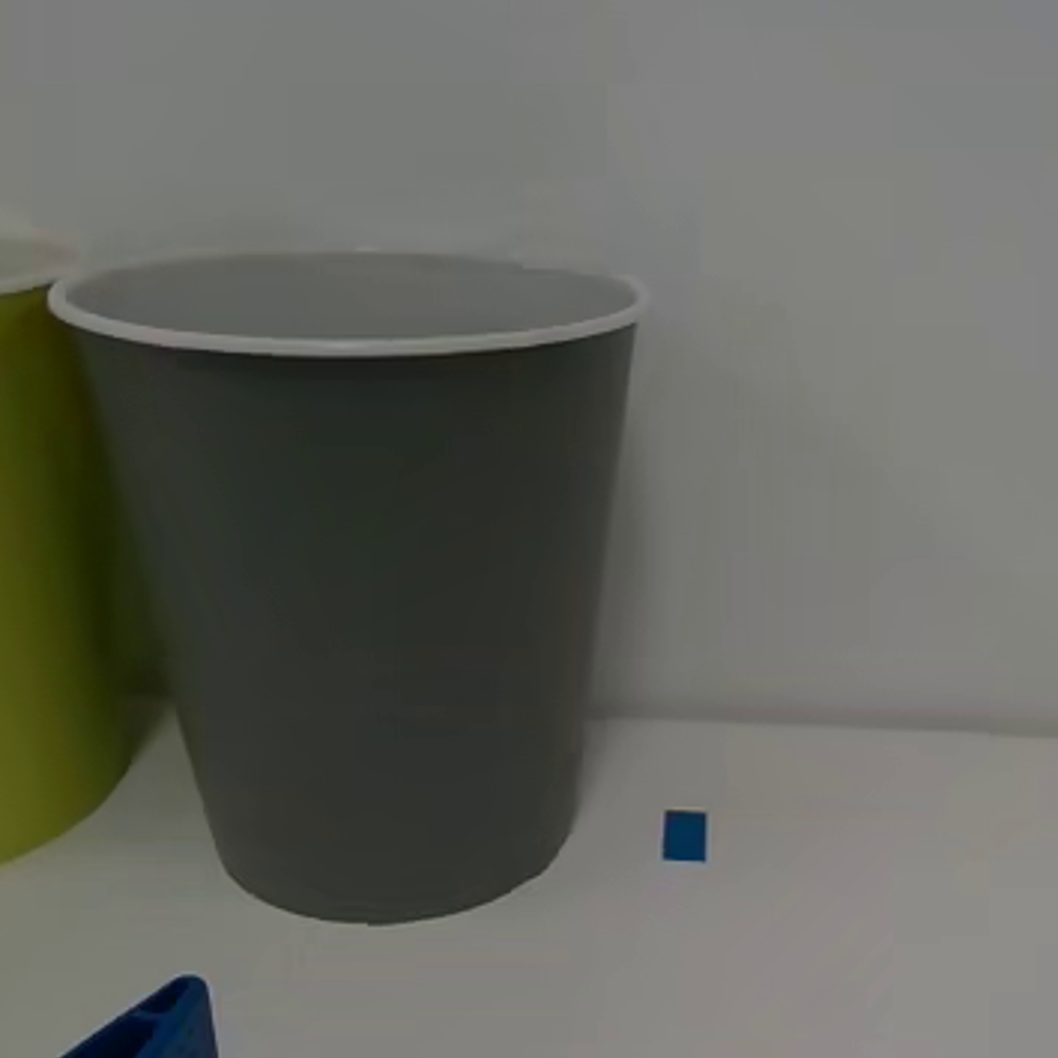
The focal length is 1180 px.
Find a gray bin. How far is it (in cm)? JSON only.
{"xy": [384, 596], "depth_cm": 38.1}
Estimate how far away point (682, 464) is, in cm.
55.6
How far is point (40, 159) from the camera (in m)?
0.495
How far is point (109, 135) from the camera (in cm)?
49.0
